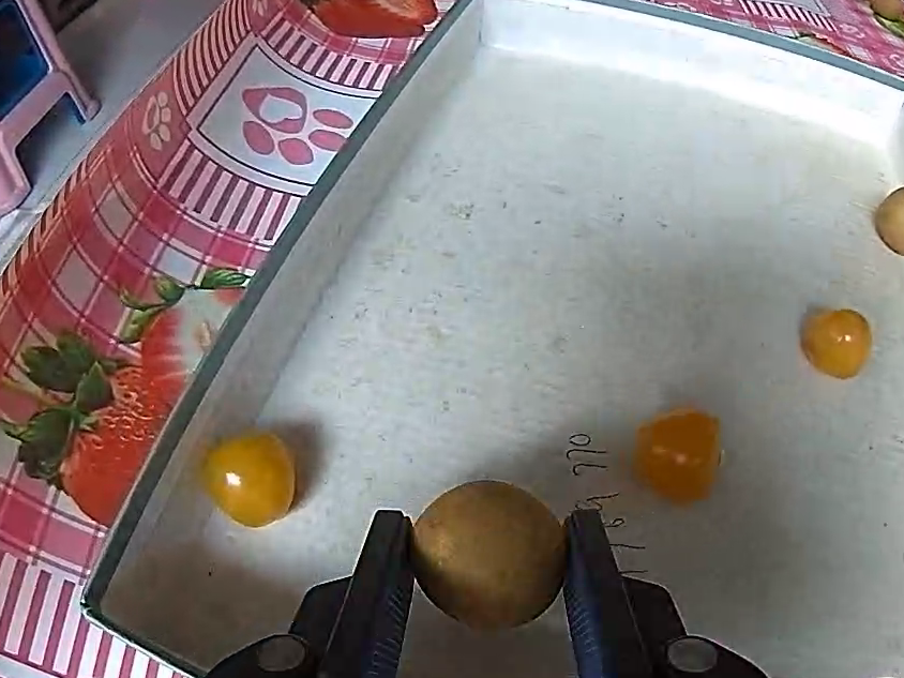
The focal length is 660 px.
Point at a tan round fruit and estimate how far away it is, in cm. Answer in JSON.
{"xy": [490, 547], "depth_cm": 10.6}
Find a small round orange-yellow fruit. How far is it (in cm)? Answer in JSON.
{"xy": [245, 470], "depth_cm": 14.0}
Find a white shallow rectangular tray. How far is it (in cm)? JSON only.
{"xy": [590, 219], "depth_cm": 21.7}
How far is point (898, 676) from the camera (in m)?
0.130
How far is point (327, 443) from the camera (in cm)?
16.5
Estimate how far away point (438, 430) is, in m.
0.168
